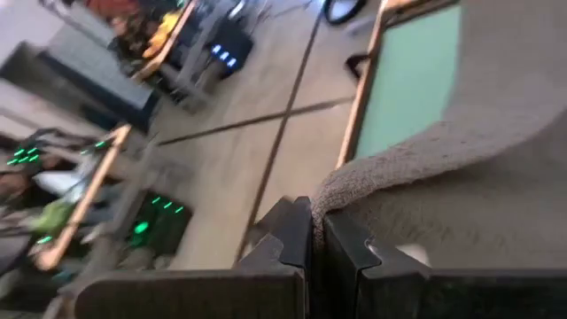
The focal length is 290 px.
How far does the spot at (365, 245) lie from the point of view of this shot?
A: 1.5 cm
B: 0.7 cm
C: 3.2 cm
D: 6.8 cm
D
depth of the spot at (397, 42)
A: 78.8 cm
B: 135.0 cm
A
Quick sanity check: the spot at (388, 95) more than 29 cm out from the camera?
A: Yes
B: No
A
